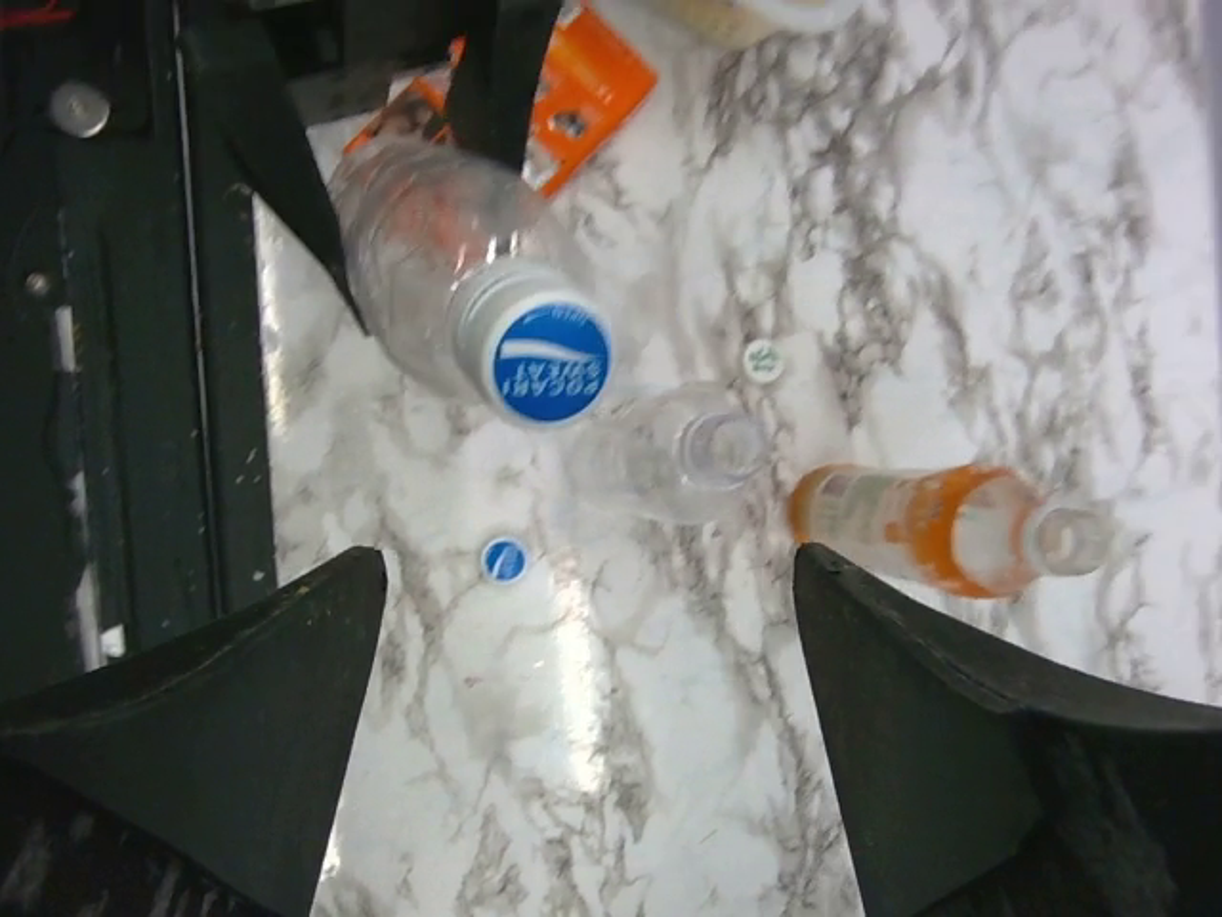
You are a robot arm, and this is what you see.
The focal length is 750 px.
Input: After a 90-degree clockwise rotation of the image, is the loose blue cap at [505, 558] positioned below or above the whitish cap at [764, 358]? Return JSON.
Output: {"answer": "above"}
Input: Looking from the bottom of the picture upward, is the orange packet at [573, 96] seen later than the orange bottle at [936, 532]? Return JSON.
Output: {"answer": "yes"}
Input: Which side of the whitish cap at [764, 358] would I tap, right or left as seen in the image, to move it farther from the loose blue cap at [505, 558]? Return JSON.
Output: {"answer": "left"}
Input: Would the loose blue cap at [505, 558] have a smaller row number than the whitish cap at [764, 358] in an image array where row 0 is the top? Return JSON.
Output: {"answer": "no"}
